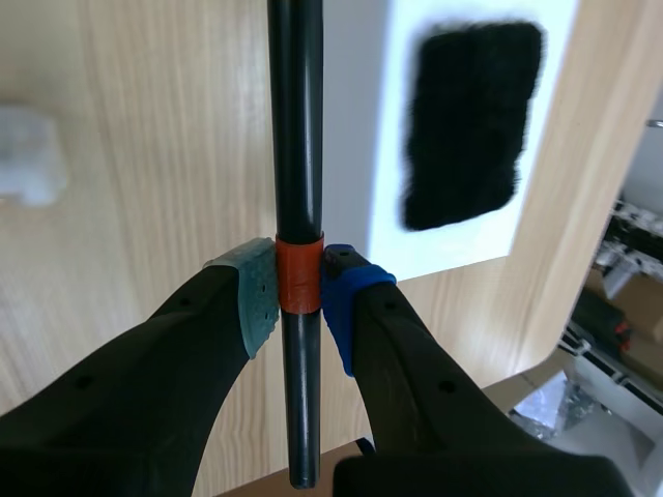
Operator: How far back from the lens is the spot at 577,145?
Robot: around 0.356 m
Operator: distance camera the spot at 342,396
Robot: around 0.386 m
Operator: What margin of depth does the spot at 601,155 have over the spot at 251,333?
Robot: around 0.271 m
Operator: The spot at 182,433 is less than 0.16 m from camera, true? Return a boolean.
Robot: true
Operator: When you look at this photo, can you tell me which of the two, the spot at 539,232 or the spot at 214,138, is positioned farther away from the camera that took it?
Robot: the spot at 539,232
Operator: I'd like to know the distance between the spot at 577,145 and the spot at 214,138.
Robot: around 0.311 m
